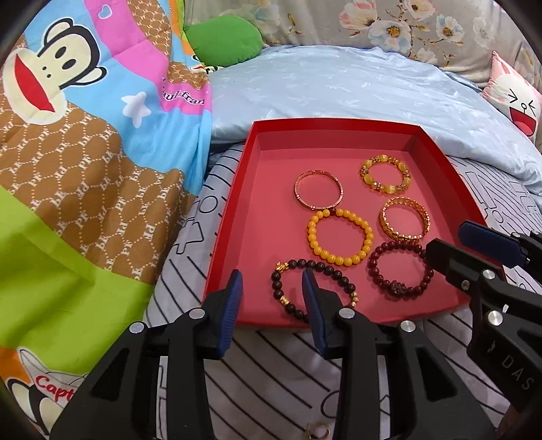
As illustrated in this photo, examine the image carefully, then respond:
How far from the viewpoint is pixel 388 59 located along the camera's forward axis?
573 mm

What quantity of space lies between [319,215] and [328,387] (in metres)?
0.155

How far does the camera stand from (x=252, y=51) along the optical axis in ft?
2.092

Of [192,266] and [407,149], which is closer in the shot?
[192,266]

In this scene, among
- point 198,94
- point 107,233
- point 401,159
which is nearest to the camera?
point 107,233

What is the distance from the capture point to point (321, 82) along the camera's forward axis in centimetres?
36.7

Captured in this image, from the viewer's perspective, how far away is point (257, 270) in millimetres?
179

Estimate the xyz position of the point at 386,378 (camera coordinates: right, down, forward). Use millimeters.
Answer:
(87, 119, 105)

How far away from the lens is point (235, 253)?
0.586 ft

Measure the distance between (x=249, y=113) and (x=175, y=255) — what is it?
0.229 metres

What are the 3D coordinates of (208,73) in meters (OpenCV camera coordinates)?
(-0.217, -0.513, 0.576)

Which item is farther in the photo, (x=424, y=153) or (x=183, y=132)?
(x=183, y=132)

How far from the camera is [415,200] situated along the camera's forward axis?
0.625 ft

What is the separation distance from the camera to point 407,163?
0.238m

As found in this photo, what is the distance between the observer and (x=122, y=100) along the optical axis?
199 millimetres

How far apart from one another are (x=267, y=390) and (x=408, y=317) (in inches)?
4.81

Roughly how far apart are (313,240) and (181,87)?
0.410m

